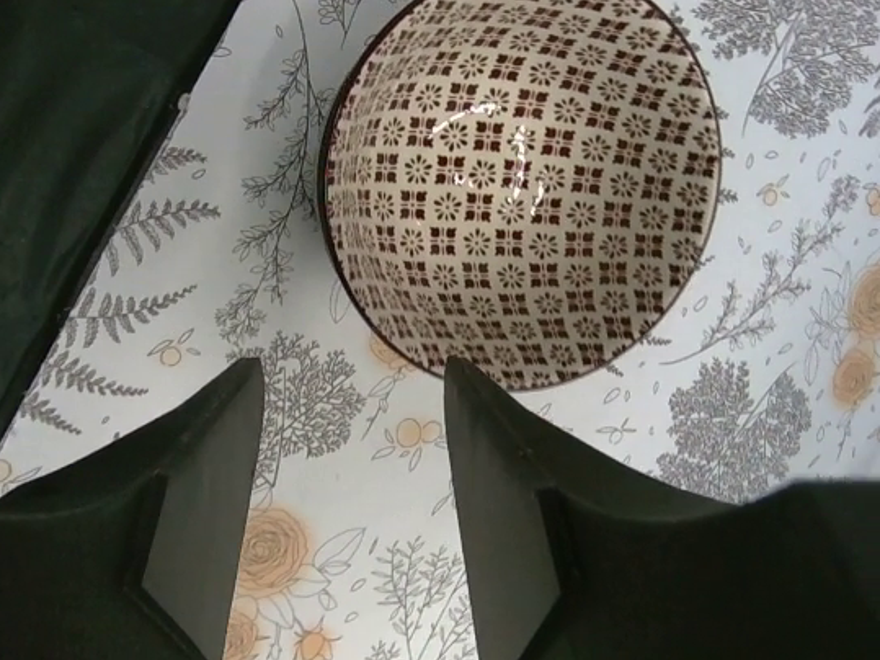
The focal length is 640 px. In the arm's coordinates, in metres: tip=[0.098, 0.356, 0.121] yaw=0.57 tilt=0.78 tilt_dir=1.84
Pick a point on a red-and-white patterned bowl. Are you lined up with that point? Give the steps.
Red-and-white patterned bowl: pixel (518, 182)
Spot straight below the gripper: (283, 303)
Gap right in the image ≈ 0.078 m
Gap up in the image ≈ 0.046 m
Image right, in the arm's axes = (cos(yaw), sin(yaw)) = (cos(0.57), sin(0.57)) = (0.842, 0.540)
Image up, in the arm's axes = (-sin(yaw), cos(yaw)) = (-0.540, 0.842)
Move = gap right × image right + gap up × image up = 0.078 × (0.842, 0.540) + 0.046 × (-0.540, 0.842) = (0.041, 0.081) m
New position = tip + move = (0.098, 0.356) + (0.041, 0.081) = (0.139, 0.437) m
Length of the move = √(0.041² + 0.081²) = 0.091 m
Lined up (within 0.02 m)? 0.091 ≥ 0.02, so no
